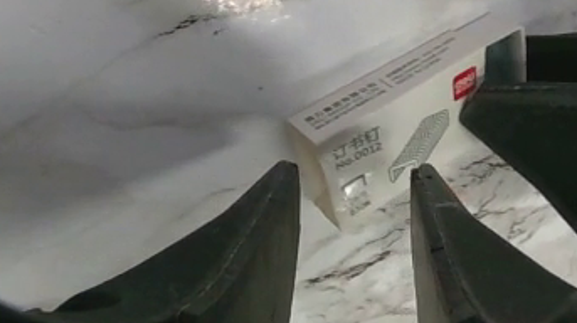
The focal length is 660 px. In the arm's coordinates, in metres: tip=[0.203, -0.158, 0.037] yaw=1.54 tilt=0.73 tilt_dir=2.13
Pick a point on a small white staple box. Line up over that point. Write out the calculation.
Small white staple box: pixel (387, 128)
Going straight down, the gripper lands at: (327, 154)
Offset right in the picture: about 0.017 m
Offset up in the picture: about 0.001 m
Picture right, in the arm's axes = (cos(yaw), sin(yaw)) = (cos(1.54), sin(1.54)) = (0.031, 1.000)
Picture up, in the arm's axes = (-sin(yaw), cos(yaw)) = (-1.000, 0.031)
Move = offset right * picture right + offset up * picture up = 0.017 * (0.031, 1.000) + 0.001 * (-1.000, 0.031) = (0.000, 0.017) m
Target = tip + move = (0.203, -0.158) + (0.000, 0.017) = (0.203, -0.141) m
Distance to move = sqrt(0.000^2 + 0.017^2) = 0.017 m
Lined up to begin with (within 0.02 m)? 0.017 < 0.02, so yes
